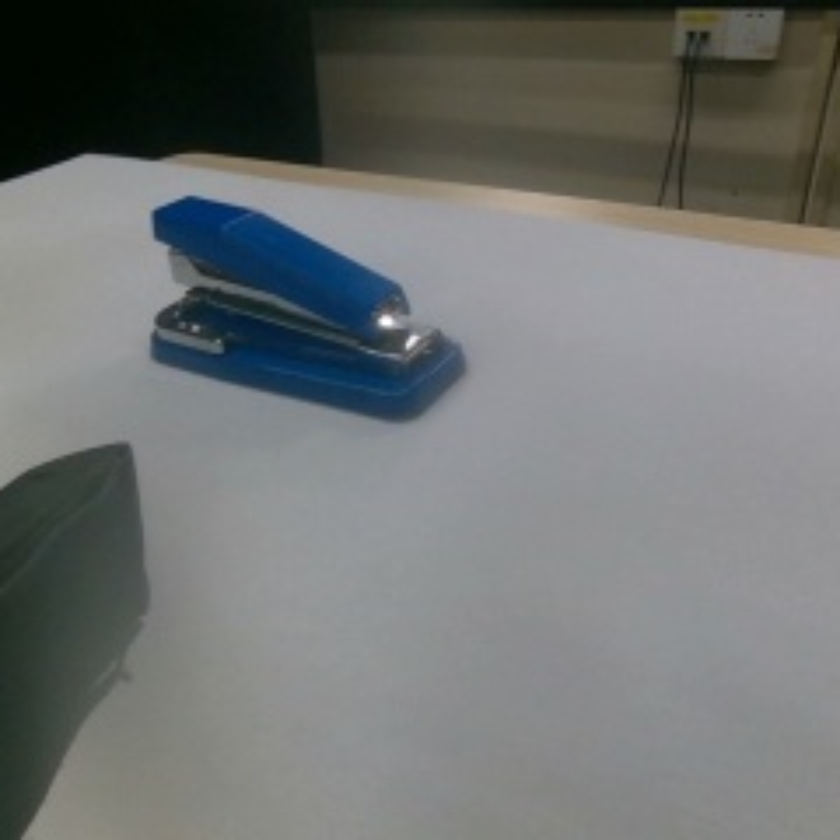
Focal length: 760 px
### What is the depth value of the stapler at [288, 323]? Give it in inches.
11.7

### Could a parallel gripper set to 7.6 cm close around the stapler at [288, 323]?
Yes

